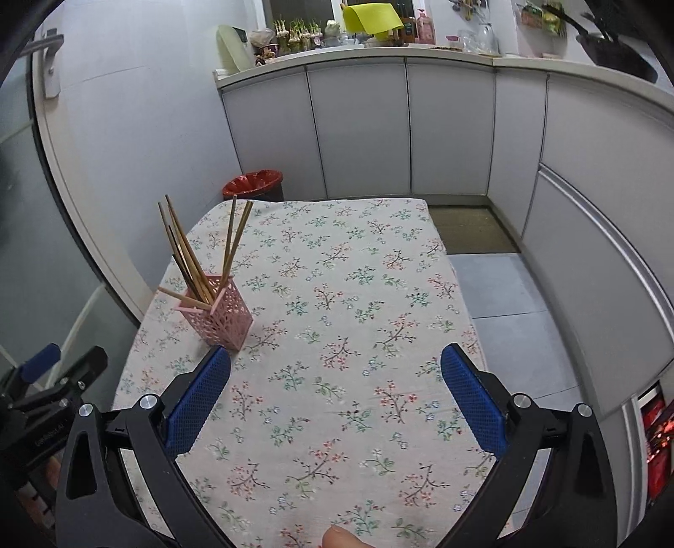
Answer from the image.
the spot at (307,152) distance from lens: 105 centimeters
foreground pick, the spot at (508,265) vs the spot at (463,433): the spot at (463,433)
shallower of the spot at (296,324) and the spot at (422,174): the spot at (296,324)
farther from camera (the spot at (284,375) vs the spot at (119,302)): the spot at (119,302)
